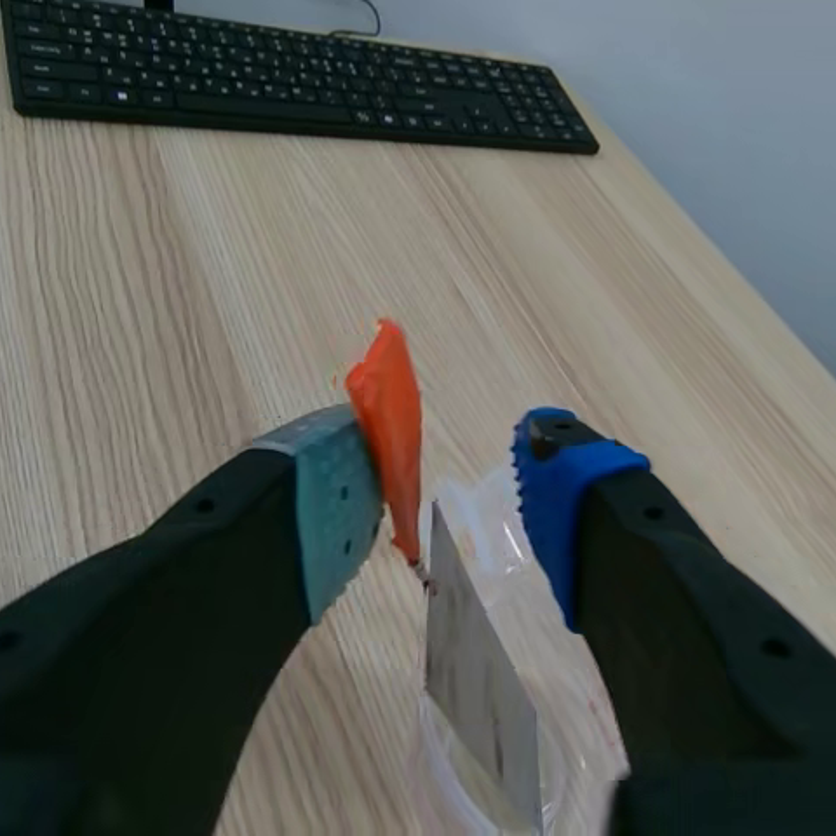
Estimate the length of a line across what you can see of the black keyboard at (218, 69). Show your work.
Real span: about 40.6 cm
Opposite edges: (5, 55), (565, 92)
Span in the image = sqrt((565 - 5)^2 + (92 - 55)^2) = 561 px
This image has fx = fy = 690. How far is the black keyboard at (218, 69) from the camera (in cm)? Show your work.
Depth = focal length * real span / span in the image = 690 * 40.6 / 561 = 49.9 cm
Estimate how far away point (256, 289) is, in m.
0.356
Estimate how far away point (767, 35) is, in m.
0.604
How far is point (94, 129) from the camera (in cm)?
39.0
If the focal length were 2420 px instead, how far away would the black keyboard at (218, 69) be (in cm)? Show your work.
Depth = focal length * real span / span in the image = 2420 * 40.6 / 561 = 175.1 cm
